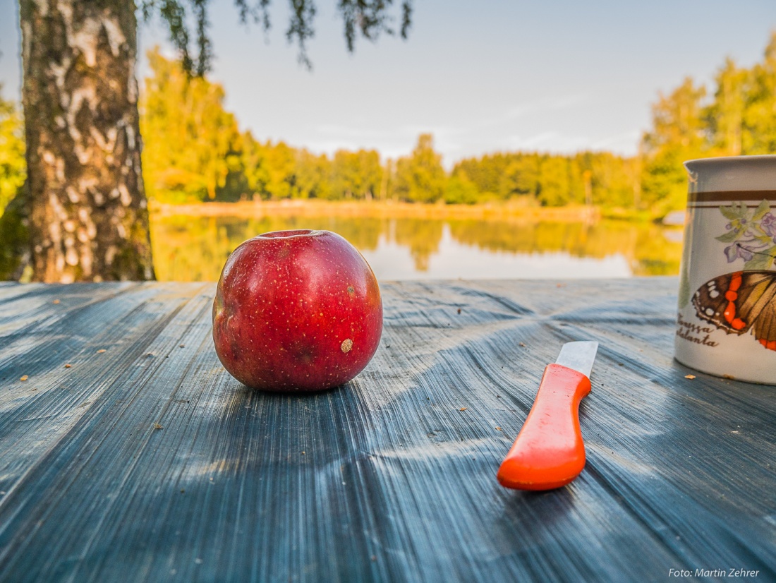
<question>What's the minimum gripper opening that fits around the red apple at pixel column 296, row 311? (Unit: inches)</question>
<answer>3.0in.</answer>
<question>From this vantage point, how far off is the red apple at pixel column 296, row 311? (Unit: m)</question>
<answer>0.292m.</answer>
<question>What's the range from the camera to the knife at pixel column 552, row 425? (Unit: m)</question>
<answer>0.270m.</answer>
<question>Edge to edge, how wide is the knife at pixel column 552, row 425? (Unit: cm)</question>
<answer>2.5cm.</answer>
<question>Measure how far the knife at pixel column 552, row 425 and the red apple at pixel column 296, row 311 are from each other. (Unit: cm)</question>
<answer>11.9cm.</answer>
